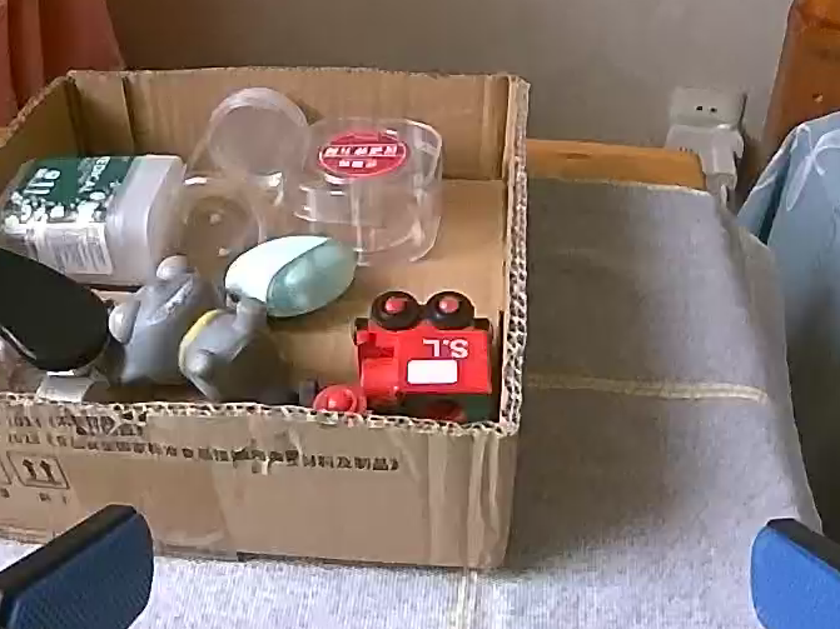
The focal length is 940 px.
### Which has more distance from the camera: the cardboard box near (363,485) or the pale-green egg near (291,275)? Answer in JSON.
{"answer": "pale-green egg"}

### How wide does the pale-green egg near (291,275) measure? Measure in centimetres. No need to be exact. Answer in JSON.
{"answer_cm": 4}

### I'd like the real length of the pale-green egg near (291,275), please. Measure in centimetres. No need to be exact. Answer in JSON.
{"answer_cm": 5}

